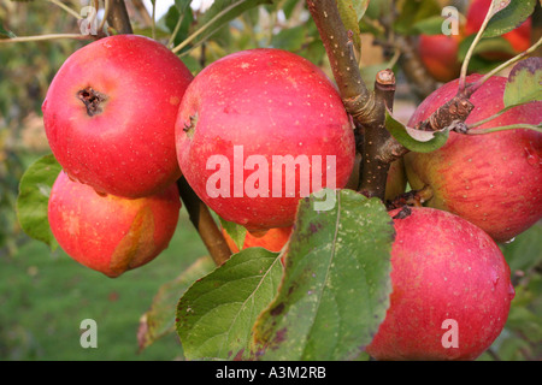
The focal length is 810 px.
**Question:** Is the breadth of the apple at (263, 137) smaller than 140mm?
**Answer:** Yes

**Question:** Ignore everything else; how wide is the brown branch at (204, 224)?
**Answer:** 11mm wide.

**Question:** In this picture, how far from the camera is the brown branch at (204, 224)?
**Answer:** Roughly 439mm.

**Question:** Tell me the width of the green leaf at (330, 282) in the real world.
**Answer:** 41mm, roughly.

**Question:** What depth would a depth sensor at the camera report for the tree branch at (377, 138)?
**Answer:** About 349mm from the camera.

